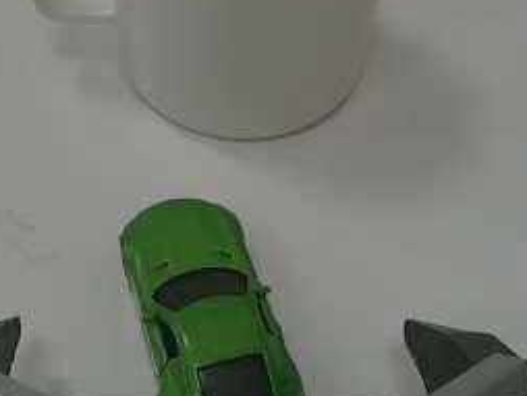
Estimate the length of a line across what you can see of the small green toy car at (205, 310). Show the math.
Physical size ≈ 3.7 cm
Endpoints: (141, 327), (267, 295)
Apparent size = sqrt((267 - 141)^2 + (327 - 295)^2) = 130 px
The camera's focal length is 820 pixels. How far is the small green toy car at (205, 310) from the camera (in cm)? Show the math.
Depth = focal length * physical size / apparent size = 820 * 3.7 / 130 = 23.3 cm
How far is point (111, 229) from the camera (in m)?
0.265
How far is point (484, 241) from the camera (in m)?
0.267
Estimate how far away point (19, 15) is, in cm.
32.5
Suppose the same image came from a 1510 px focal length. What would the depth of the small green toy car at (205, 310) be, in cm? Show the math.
Depth = focal length * physical size / apparent size = 1510 * 3.7 / 130 = 43.0 cm
